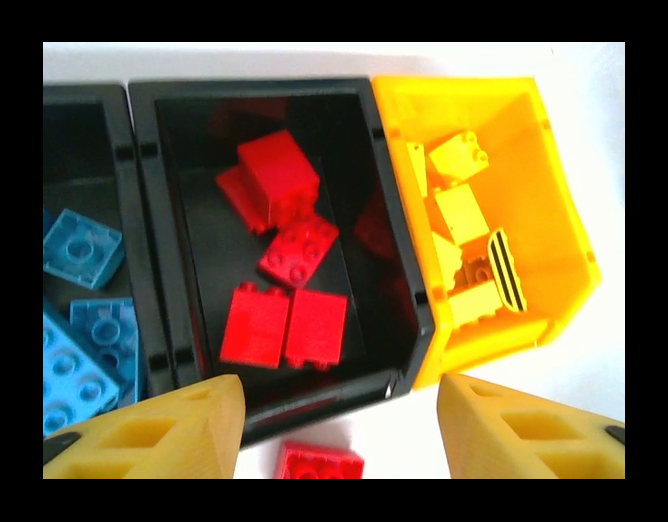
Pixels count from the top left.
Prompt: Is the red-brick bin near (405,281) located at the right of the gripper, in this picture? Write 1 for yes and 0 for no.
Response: 1

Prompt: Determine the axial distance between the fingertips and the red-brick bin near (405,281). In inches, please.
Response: 3.5in

